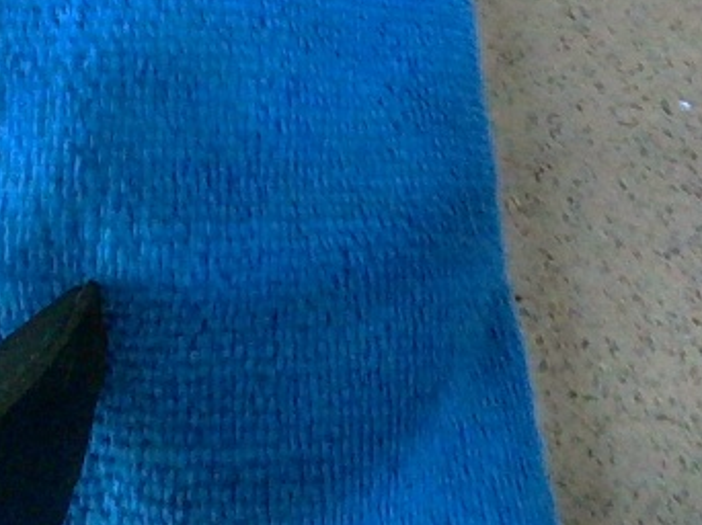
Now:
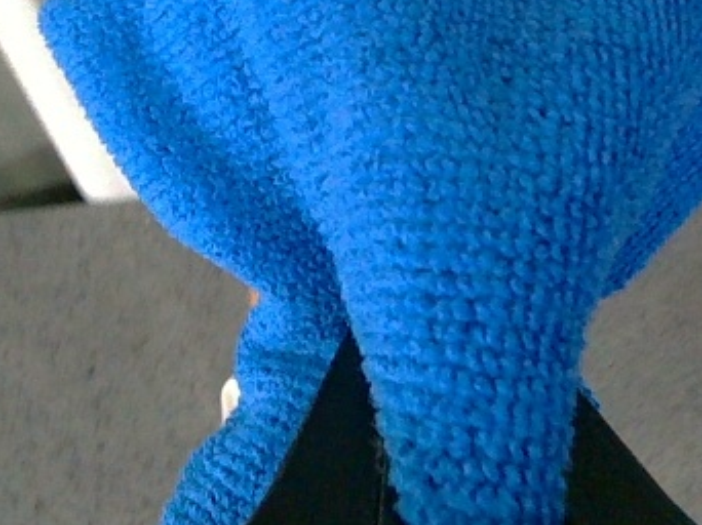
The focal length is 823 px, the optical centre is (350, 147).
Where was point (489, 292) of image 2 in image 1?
moved
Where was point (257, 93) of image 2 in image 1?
moved
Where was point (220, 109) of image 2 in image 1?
moved
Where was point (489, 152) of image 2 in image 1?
moved
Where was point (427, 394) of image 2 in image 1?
moved
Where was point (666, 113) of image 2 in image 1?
moved
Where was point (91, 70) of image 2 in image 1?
moved
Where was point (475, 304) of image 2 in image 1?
moved
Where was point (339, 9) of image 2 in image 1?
moved
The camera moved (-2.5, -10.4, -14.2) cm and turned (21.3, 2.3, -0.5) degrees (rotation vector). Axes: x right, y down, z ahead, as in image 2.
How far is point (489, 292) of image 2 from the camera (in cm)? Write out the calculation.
In image 1: it moved, so can't triangulate
Estimated depth ≈ 6.7 cm
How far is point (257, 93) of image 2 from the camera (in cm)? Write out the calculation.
In image 1: it moved, so can't triangulate
Estimated depth ≈ 9.4 cm
